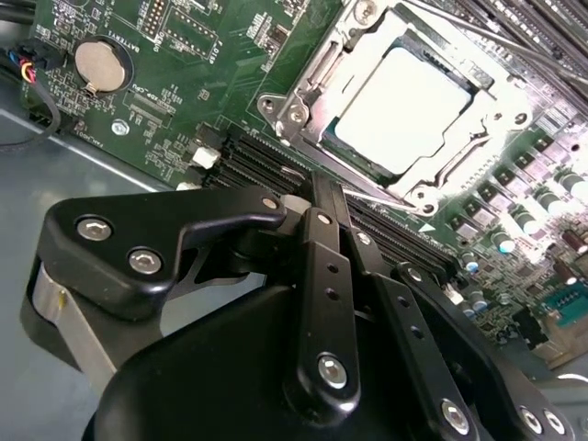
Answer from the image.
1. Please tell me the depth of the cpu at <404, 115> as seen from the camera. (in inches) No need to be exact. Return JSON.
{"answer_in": 6}
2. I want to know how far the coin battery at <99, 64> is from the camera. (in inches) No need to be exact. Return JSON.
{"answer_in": 6}
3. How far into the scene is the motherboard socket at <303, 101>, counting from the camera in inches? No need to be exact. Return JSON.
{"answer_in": 6}
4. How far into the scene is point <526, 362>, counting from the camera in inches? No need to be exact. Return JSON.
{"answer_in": 9}
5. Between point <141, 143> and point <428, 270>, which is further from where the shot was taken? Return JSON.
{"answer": "point <428, 270>"}
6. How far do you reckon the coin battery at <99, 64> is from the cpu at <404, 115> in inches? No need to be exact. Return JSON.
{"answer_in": 5}
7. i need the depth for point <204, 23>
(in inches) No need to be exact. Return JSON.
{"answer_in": 6}
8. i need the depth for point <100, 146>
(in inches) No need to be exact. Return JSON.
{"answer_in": 7}
